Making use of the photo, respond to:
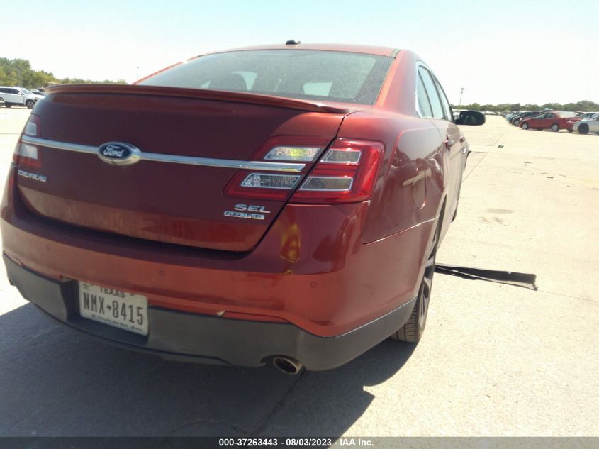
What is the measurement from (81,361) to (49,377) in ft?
0.63

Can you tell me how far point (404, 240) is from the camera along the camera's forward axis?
2.15 metres

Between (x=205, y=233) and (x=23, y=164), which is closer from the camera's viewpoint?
(x=205, y=233)

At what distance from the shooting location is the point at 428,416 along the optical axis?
2.37m

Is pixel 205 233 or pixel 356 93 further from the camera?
pixel 356 93

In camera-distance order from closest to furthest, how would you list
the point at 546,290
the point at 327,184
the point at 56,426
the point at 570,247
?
1. the point at 327,184
2. the point at 56,426
3. the point at 546,290
4. the point at 570,247

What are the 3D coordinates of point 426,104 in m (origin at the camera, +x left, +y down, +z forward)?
(-0.81, -0.76, 3.24)

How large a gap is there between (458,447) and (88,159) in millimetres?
1940

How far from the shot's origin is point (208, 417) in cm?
227

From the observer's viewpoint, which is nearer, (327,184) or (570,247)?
(327,184)

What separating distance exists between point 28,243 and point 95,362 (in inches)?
32.1

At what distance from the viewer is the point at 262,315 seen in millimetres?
1809

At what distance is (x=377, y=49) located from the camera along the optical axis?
3.09 meters

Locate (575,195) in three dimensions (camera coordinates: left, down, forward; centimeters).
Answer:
(-480, -51, 887)

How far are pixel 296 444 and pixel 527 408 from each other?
117 centimetres

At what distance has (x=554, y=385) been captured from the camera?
2676 mm

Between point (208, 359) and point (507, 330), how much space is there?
2196mm

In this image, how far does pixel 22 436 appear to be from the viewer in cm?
208

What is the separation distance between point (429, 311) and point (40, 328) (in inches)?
99.3

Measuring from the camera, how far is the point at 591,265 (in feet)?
15.8

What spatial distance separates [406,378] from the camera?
2689mm

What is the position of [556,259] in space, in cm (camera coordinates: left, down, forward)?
(-252, 34, 499)

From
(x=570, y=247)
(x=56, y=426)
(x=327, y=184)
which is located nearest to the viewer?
(x=327, y=184)
